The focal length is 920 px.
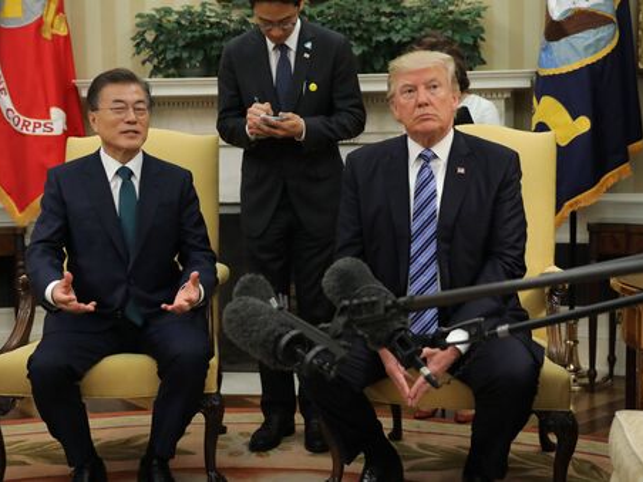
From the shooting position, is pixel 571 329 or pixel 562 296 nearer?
pixel 562 296

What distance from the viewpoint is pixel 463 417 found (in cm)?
394

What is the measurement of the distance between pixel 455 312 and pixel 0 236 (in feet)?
10.0

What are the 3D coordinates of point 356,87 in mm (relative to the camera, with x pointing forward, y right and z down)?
(3566, 135, -595)

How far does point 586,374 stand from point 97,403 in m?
2.48

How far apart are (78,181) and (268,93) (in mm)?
816

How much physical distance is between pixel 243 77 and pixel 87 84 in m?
2.06

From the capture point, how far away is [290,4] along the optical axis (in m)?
3.40

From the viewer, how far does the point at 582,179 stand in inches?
184

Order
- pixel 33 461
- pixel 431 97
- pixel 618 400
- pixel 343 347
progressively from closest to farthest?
pixel 343 347, pixel 431 97, pixel 33 461, pixel 618 400

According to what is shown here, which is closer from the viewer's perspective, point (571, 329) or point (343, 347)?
point (343, 347)

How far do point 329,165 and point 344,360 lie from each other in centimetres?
255

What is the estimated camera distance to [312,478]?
3.15 m

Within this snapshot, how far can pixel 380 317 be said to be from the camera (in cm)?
96

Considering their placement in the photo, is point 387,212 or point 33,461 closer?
point 387,212

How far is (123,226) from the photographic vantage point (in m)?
3.12

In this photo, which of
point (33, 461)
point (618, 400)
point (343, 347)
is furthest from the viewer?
point (618, 400)

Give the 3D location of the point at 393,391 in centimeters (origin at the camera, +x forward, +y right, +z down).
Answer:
(267, 21, 44)

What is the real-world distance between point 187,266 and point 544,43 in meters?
2.54

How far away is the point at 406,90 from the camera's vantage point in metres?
2.80

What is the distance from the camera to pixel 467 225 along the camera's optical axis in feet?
9.21

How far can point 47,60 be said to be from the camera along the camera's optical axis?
523 cm

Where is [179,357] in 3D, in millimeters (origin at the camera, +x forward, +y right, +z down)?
(2876, -443, 365)
